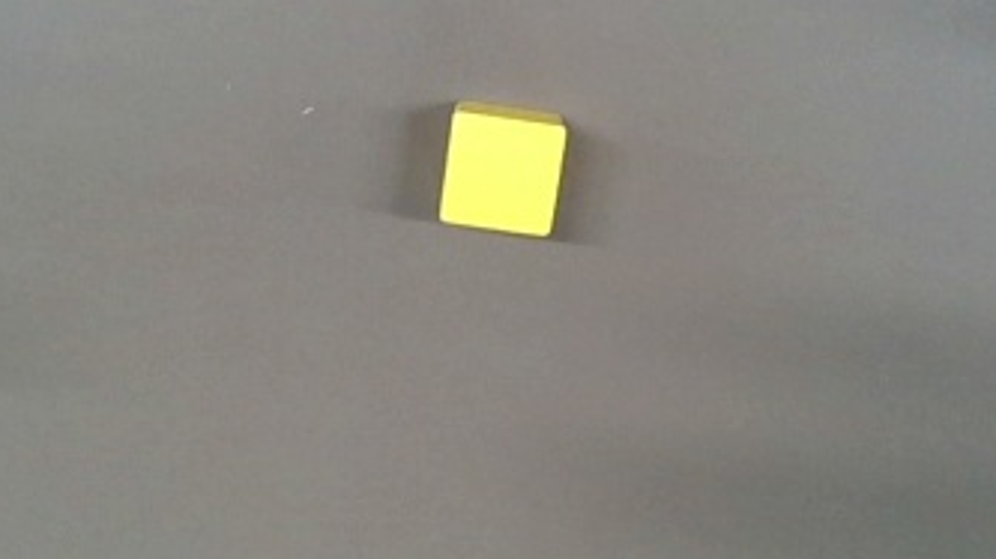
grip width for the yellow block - 2 in
